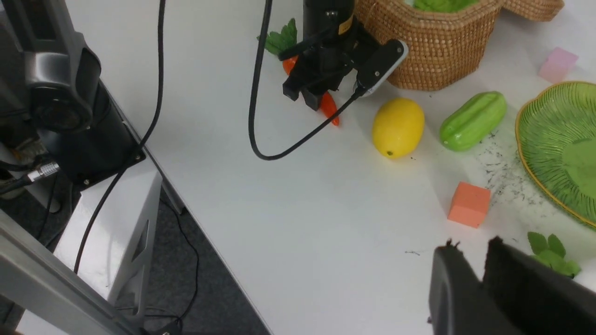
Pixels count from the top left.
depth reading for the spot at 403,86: 63.9 centimeters
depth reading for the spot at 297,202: 53.6 centimeters
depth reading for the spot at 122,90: 67.0 centimeters
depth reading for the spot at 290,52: 48.9 centimeters
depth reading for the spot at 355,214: 52.3 centimeters
